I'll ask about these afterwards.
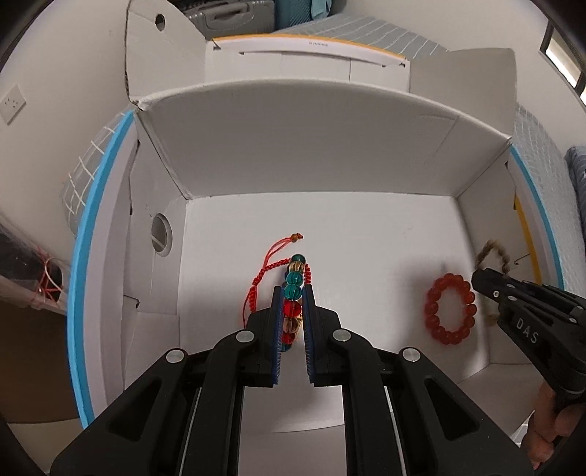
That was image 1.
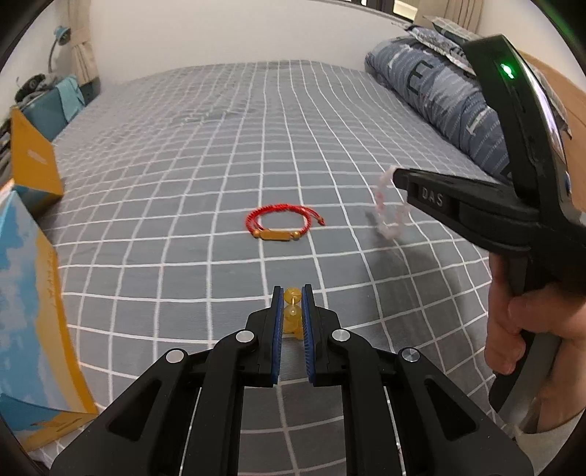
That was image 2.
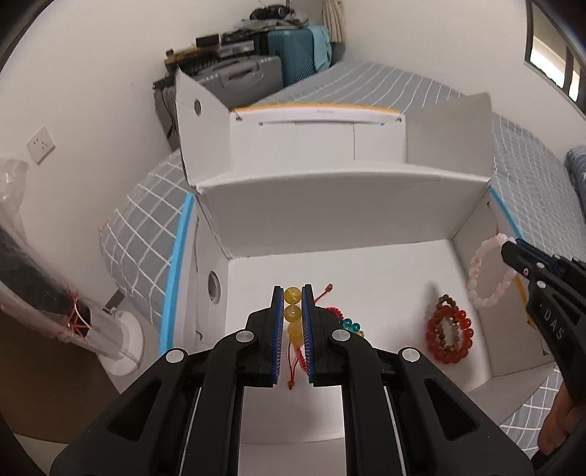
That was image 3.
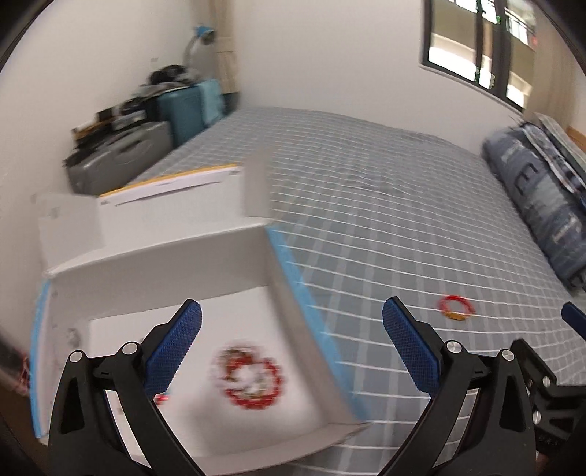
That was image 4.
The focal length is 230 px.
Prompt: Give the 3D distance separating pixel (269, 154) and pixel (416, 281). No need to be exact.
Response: about 610 millimeters

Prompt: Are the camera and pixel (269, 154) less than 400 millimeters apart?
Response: no

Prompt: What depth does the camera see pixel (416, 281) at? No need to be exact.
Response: about 356 millimeters

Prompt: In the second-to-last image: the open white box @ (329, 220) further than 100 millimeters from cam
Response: yes

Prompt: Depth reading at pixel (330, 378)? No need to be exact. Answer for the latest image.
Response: about 162 millimeters

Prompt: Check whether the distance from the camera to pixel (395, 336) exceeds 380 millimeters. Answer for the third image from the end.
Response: no

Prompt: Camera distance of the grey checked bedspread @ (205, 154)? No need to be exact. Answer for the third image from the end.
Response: about 340 millimeters

